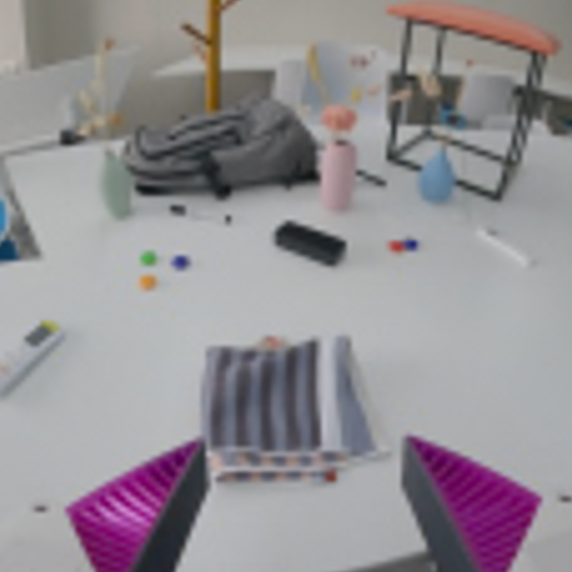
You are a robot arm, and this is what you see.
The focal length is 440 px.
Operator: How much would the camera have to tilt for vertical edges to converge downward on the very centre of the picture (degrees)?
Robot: About 51 deg.
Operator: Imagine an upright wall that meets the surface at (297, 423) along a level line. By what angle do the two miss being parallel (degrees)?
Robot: About 86 deg.
